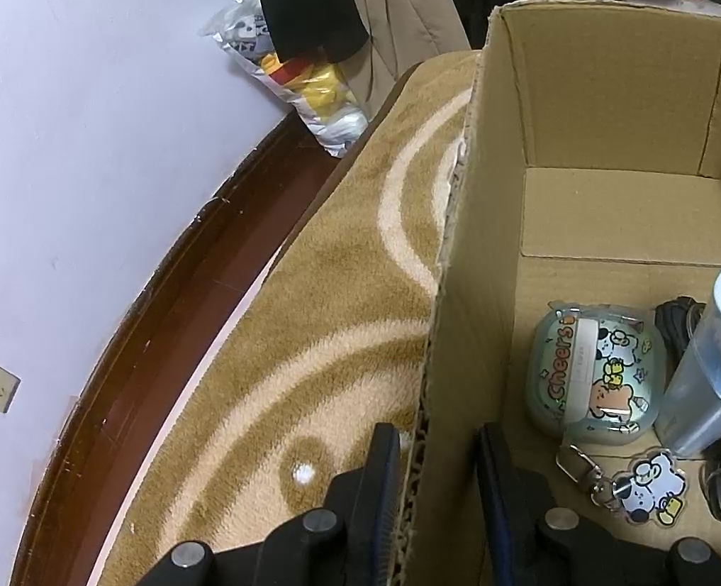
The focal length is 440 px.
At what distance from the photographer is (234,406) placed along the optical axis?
0.24m

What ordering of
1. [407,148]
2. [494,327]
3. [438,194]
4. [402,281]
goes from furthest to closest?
[407,148] > [438,194] > [402,281] > [494,327]

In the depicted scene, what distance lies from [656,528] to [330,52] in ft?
3.07

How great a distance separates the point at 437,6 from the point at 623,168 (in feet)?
2.54

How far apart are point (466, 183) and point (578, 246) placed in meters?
0.12

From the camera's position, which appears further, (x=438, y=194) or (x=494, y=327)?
(x=438, y=194)

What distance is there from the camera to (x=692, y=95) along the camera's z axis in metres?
0.16

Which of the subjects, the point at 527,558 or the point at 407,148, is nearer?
the point at 527,558

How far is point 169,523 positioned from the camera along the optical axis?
213mm

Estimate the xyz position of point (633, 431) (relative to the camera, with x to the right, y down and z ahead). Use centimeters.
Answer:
(9.8, 5.0, 13.1)

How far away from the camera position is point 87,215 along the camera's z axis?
2.533 ft

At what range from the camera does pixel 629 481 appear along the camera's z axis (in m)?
0.14

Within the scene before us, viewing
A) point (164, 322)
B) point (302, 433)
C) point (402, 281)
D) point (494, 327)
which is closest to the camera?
point (494, 327)

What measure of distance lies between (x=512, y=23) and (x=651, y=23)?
2.59 inches

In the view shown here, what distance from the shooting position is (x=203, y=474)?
0.732 feet

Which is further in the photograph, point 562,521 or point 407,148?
point 407,148

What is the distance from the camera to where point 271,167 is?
112.5 cm

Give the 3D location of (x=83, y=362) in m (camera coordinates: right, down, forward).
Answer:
(-0.640, 0.141, 0.844)

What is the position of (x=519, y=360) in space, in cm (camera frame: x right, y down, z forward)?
(6.9, 2.9, 18.2)

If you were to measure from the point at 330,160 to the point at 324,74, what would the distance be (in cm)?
27.6

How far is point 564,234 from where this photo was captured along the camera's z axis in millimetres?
208

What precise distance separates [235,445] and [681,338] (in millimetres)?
230

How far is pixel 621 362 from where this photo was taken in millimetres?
140
